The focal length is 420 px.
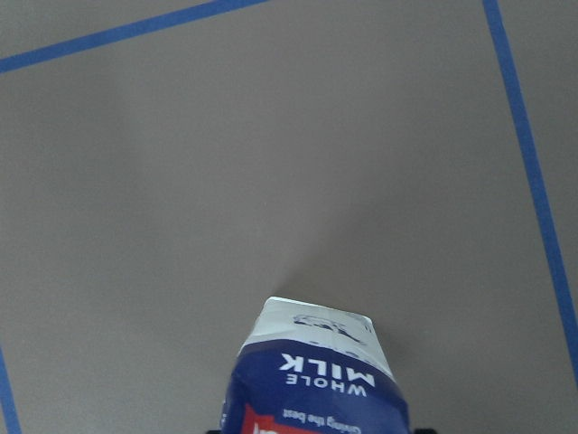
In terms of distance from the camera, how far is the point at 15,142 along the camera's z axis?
0.990 feet

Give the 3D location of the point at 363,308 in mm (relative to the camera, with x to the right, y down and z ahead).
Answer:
(52, 63, 296)

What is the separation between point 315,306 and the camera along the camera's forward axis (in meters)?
0.291

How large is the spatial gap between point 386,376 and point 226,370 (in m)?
0.147

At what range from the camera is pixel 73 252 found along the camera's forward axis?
11.91 inches

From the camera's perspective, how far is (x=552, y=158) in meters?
0.289

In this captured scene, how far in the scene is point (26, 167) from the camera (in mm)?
302

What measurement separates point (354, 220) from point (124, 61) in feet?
0.649

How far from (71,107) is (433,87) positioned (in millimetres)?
255

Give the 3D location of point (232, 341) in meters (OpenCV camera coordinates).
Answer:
(-0.041, 0.087, 0.300)

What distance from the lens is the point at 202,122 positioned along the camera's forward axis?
297mm

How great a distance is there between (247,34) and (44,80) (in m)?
0.149

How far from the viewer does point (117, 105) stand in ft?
0.980

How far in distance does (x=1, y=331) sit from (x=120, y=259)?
104mm

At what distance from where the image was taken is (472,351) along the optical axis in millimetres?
294

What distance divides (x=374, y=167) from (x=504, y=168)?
0.089 meters

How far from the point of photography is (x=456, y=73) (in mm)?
290

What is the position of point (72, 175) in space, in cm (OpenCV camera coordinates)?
(-15.5, -3.1, 30.1)
